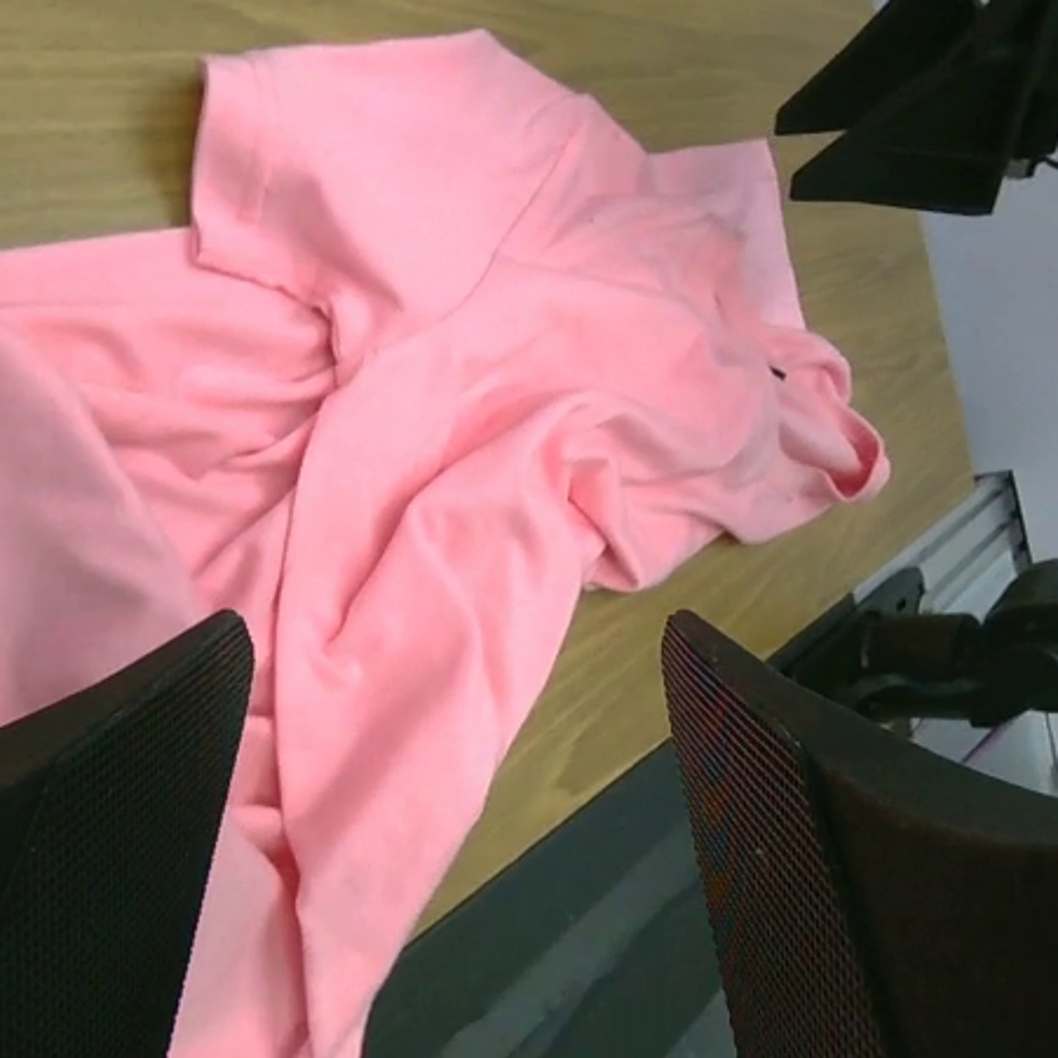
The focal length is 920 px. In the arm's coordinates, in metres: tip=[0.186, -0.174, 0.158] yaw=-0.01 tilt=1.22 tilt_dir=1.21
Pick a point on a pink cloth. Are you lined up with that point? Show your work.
Pink cloth: pixel (439, 381)
Spot straight below the gripper: (105, 651)
Error right in the picture ≈ 0.109 m
Error up in the picture ≈ 0.101 m
Picture right, in the arm's axes = (cos(yaw), sin(yaw)) = (cos(-0.01), sin(-0.01)) = (1.000, -0.010)
Picture up, in the arm's axes = (-sin(yaw), cos(yaw)) = (0.010, 1.000)
Move = error right × picture right + error up × picture up = 0.109 × (1.000, -0.010) + 0.101 × (0.010, 1.000) = (0.110, 0.100) m
Target = tip + move = (0.186, -0.174) + (0.110, 0.100) = (0.296, -0.074) m
Length of the move = √(0.110² + 0.100²) = 0.149 m
Lined up (within 0.02 m)? 0.149 ≥ 0.02, so no
